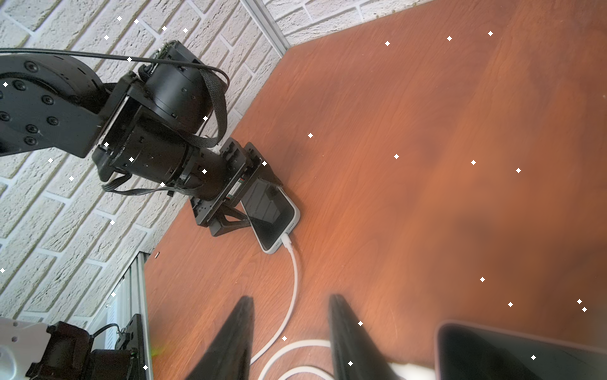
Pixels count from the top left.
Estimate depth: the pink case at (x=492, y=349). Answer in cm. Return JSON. {"result_cm": 13.8}
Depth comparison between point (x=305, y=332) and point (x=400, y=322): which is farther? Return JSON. {"result": "point (x=305, y=332)"}
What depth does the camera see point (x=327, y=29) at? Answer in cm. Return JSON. {"result_cm": 53.6}
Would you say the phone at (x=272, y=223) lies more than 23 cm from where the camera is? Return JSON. {"result": true}
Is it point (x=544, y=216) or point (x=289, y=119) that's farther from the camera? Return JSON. {"result": "point (x=289, y=119)"}
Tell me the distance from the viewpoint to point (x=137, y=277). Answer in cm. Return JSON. {"result_cm": 54.5}
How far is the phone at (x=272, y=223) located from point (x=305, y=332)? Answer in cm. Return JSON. {"result_cm": 13.5}
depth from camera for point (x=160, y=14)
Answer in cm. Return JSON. {"result_cm": 50.2}
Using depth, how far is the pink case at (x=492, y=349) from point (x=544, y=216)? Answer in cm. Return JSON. {"result_cm": 9.6}
